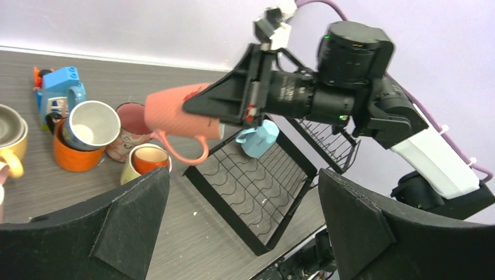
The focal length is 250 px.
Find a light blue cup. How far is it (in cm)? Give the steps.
Pixel: (257, 138)
Opposite edges: (244, 150), (273, 122)
Size in pixels = √((273 − 244)² + (150 − 122)²) = 40 px
Physical size ≈ 12.6 cm
Distance from the camera = focal length × physical size ÷ size in pixels = 250 × 12.6 ÷ 40 = 78.8 cm
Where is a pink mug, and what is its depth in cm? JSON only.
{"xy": [135, 135], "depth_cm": 50.8}
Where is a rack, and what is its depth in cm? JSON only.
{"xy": [253, 189], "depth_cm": 73.1}
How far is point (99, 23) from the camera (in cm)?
65.8
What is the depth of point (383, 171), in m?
0.827
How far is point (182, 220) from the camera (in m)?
0.580
